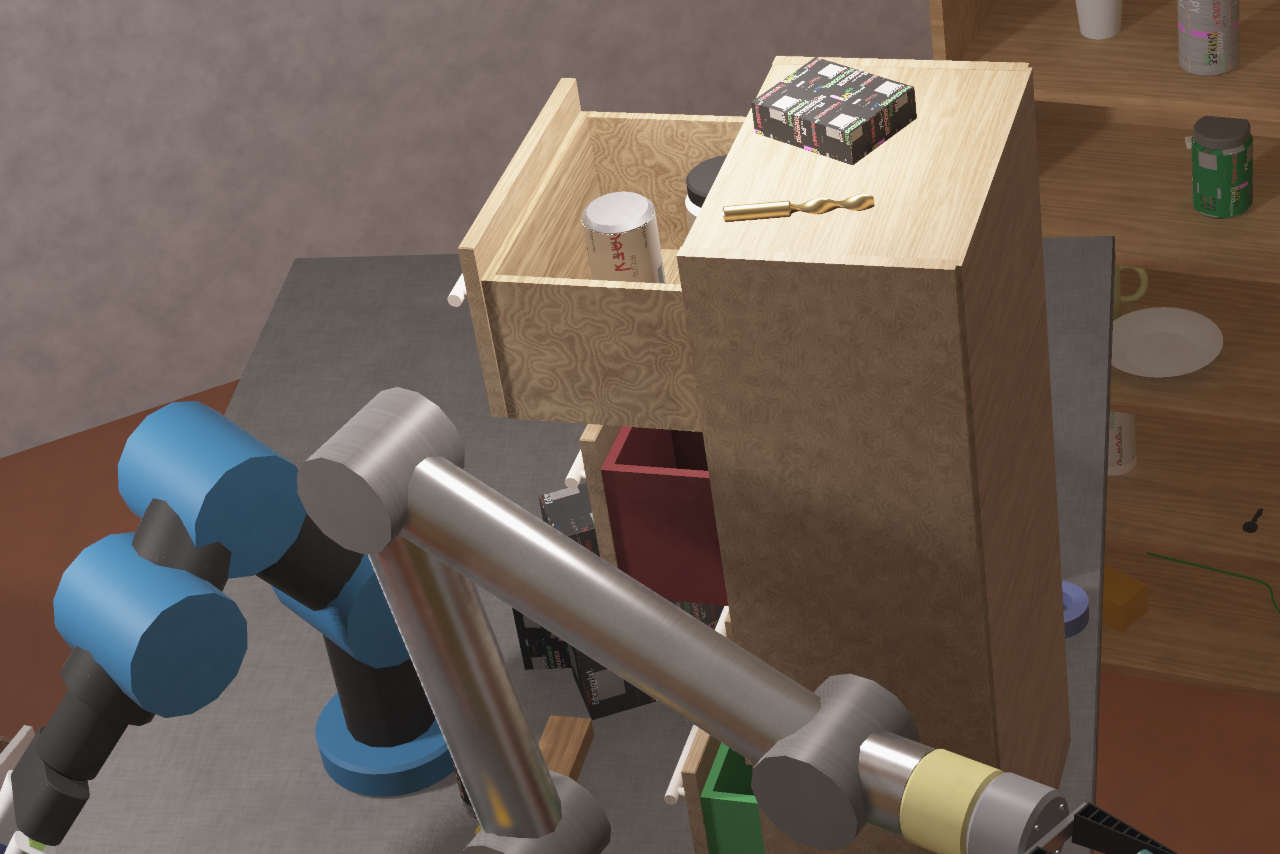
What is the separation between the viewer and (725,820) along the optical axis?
225.1 centimetres

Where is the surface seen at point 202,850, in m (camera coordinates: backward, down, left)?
(-2.464, 0.373, 0.385)

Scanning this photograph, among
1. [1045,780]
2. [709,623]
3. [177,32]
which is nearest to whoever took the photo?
[1045,780]

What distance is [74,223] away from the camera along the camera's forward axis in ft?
14.682

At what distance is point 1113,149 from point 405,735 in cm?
156.0

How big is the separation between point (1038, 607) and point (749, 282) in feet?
1.556

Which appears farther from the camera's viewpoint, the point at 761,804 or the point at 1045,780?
the point at 1045,780

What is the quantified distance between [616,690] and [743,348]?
26.17 inches

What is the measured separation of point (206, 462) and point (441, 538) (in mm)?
336

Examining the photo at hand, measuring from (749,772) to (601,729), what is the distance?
0.702 ft

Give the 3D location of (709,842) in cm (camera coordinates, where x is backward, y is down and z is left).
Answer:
(-227.2, 33.7, -5.6)

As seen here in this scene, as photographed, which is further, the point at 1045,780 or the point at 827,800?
the point at 1045,780

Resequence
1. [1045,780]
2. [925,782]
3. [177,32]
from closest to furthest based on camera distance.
1. [925,782]
2. [1045,780]
3. [177,32]

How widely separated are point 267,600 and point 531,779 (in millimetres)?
696

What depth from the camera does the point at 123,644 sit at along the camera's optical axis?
84.96 inches

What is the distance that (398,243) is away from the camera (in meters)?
4.723

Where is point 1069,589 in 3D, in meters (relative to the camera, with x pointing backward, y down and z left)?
(-2.563, 0.149, -0.393)

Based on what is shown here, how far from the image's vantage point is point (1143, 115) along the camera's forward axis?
3.676m

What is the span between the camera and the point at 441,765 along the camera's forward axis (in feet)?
8.146

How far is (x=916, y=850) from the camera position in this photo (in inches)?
85.84

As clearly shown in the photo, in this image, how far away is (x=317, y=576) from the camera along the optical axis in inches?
92.16

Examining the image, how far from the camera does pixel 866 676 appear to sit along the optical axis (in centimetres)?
208.4
